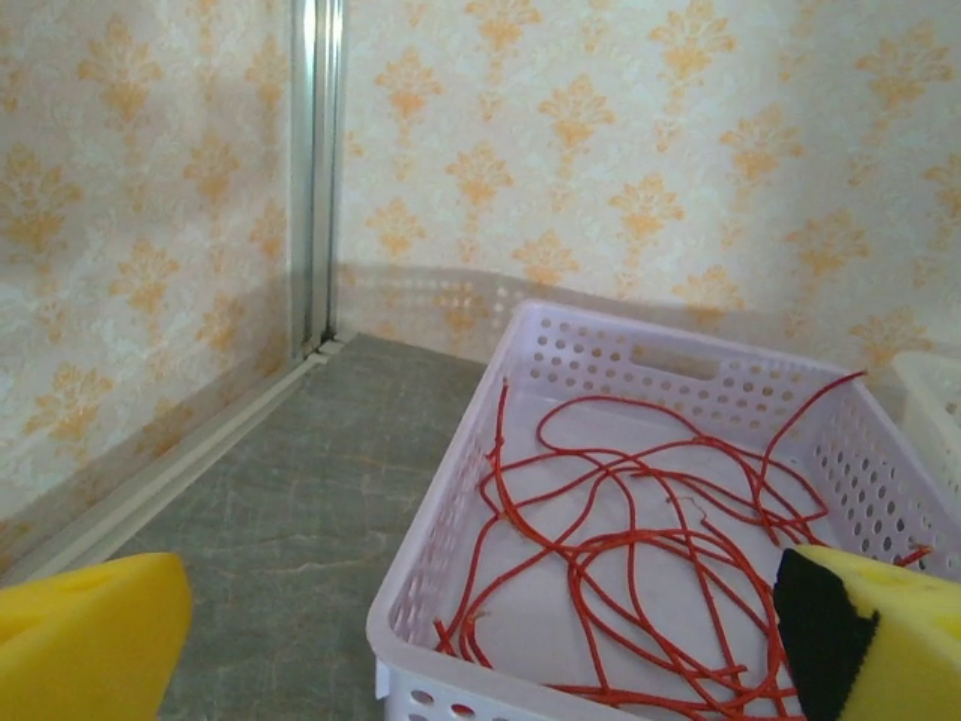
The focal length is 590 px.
Aligning the TCP with the patterned wallpaper at pixel column 144, row 113 requires a shift to the left.
The separation between the fingertips and the white basket at pixel column 559, row 353 measures 0.39 meters.
In gripper coordinates, the vertical delta from the gripper's pointing axis to the patterned wallpaper at pixel column 144, row 113 is 0.05 meters up.
